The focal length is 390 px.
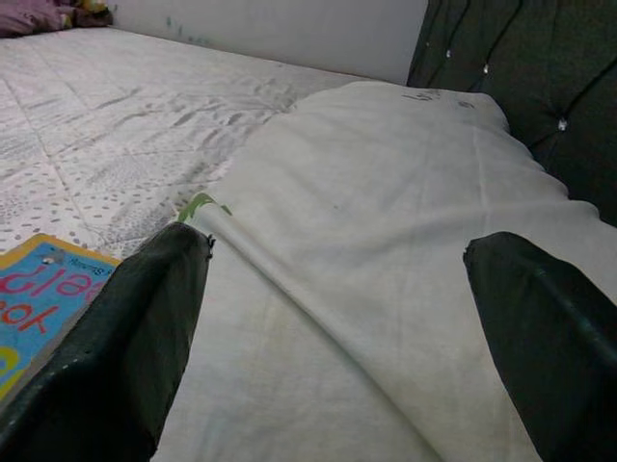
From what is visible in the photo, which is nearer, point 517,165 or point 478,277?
point 478,277

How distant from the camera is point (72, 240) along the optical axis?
406 millimetres

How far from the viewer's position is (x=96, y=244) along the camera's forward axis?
0.406m

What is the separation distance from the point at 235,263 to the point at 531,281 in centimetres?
15.6

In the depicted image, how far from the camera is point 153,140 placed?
65.0 cm

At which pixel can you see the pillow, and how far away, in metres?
(386,259), 0.189 metres

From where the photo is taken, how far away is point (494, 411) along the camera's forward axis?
0.442ft

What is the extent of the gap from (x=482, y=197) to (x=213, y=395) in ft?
0.590

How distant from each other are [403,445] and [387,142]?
0.204 m

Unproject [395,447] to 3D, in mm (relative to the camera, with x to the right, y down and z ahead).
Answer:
(31, 81, 144)

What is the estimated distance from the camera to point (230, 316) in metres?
0.186

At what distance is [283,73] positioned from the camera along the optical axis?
1.231 metres

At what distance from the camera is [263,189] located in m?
0.258

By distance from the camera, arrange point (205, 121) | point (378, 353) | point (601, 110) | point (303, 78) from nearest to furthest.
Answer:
1. point (378, 353)
2. point (601, 110)
3. point (205, 121)
4. point (303, 78)

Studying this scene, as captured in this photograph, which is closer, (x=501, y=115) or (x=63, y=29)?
(x=501, y=115)

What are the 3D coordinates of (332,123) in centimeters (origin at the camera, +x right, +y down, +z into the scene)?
(1.8, -8.9, 33.4)

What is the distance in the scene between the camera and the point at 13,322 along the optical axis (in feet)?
0.993

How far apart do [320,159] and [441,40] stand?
88.6cm
